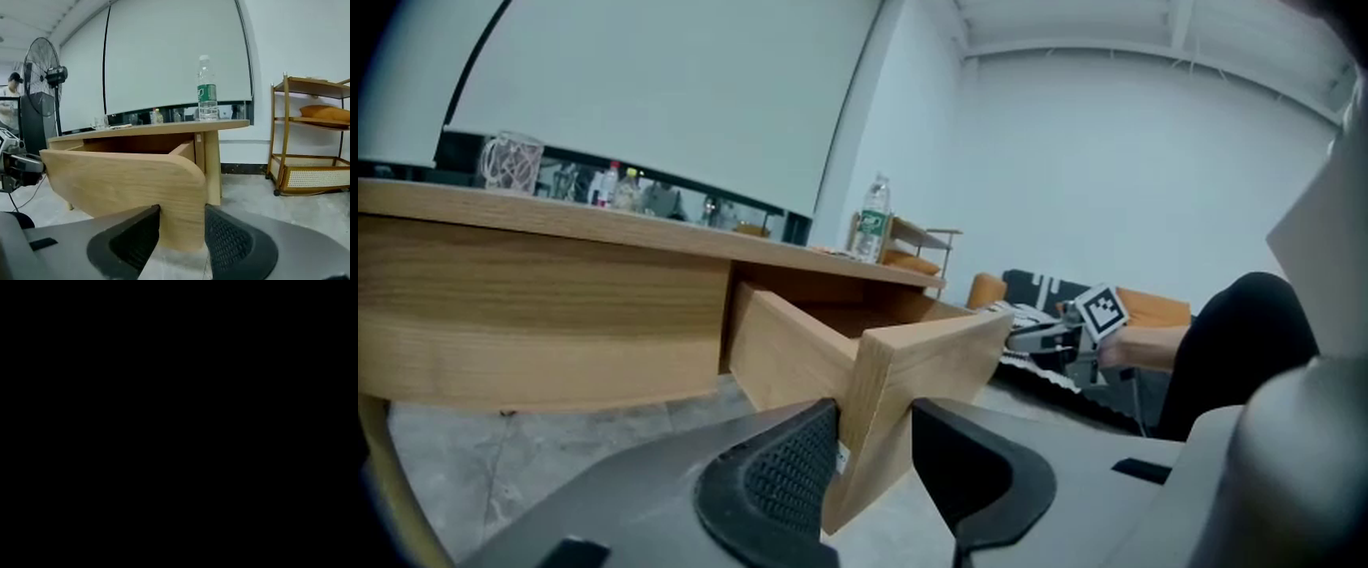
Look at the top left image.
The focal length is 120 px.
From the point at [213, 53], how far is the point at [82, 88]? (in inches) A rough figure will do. 79in
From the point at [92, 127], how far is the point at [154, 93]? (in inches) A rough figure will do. 47in
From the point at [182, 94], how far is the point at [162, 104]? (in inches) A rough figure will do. 9in
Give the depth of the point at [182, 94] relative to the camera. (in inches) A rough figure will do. 47in
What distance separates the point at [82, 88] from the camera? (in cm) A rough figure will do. 171cm
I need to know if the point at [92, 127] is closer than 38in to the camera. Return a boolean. false
